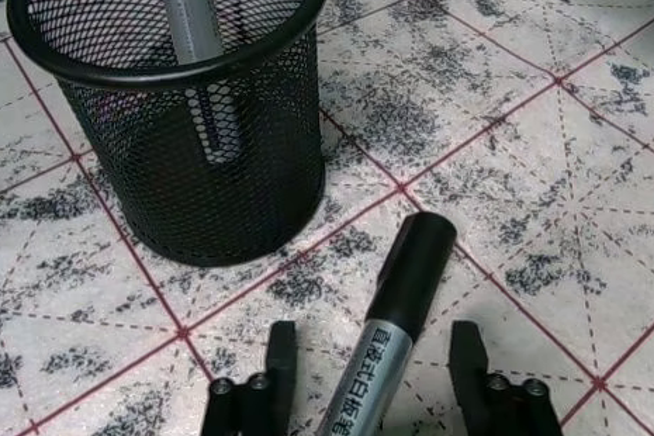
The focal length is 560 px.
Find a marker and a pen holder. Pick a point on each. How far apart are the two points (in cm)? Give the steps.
Marker: at (412, 272), depth ≈ 19.2 cm
Pen holder: at (206, 145), depth ≈ 16.1 cm
Offset across the image ≈ 7.7 cm
Depth offset = 19.2 - 16.1 = 3.1 cm
Straight-line distance = sqrt(offset across the image^2 + depth offset^2) = sqrt(7.7^2 + 3.1^2) = 8.3 cm
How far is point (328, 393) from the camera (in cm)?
18.3
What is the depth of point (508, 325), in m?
0.20
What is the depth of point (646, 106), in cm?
26.4
